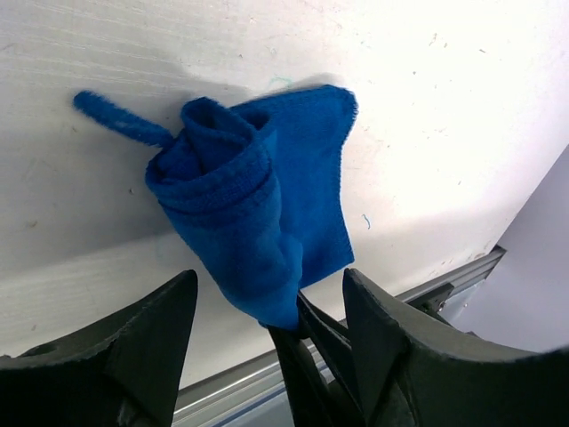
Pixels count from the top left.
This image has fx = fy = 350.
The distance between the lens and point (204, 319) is 0.224 m.
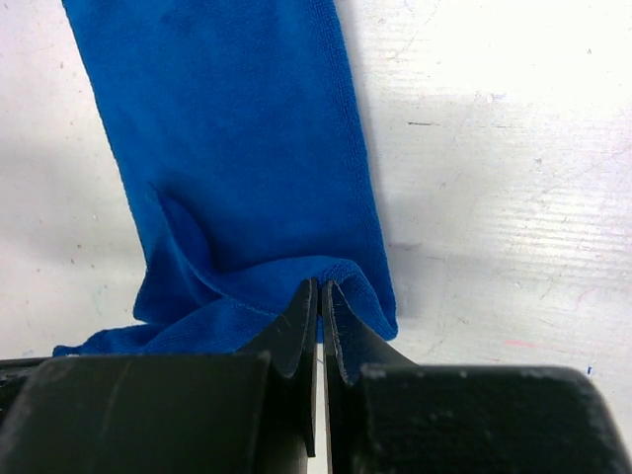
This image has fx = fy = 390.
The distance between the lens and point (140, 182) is 0.221 m.
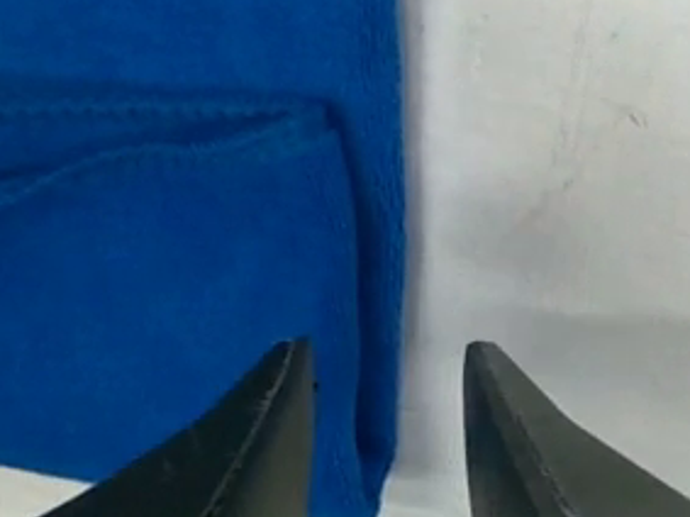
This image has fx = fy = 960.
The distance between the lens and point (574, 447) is 0.099 m.
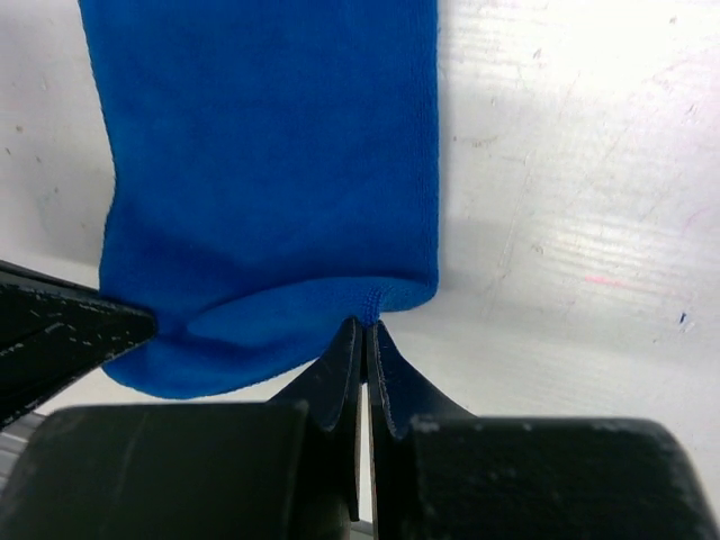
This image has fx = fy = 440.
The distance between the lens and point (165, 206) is 0.200 m.
